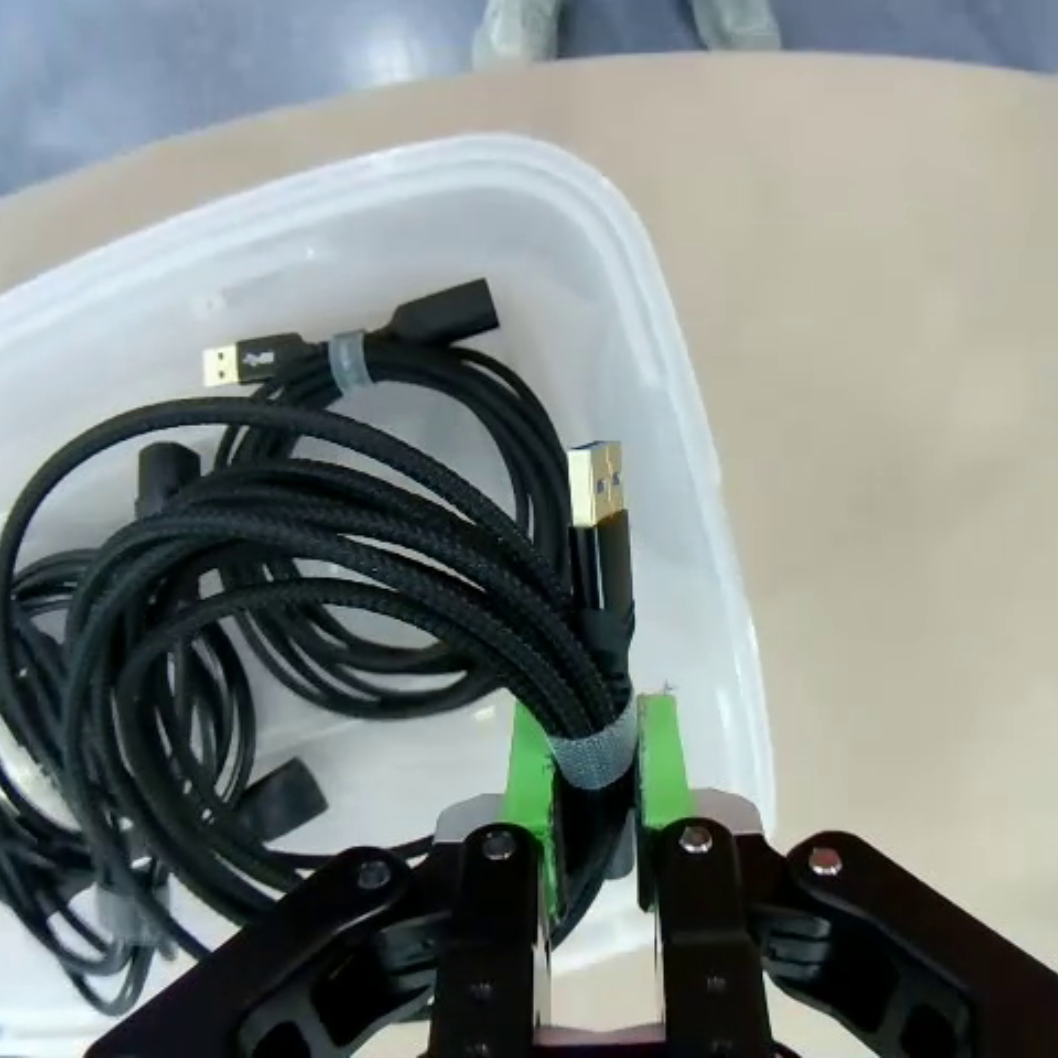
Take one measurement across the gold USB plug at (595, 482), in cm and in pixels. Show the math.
Physical size ≈ 1.2 cm
Edge pixels: (593, 444), (599, 521)
Size in pixels = √((599 − 593)² + (521 − 444)²) = 77 px
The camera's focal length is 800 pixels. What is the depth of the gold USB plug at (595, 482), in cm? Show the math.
Depth = focal length × physical size ÷ size in pixels = 800 × 1.2 ÷ 77 = 12.5 cm
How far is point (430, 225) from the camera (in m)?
0.251
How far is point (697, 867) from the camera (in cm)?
10.0
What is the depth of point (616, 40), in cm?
92.1
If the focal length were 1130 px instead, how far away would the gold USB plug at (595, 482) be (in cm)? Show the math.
Depth = focal length × physical size ÷ size in pixels = 1130 × 1.2 ÷ 77 = 17.6 cm
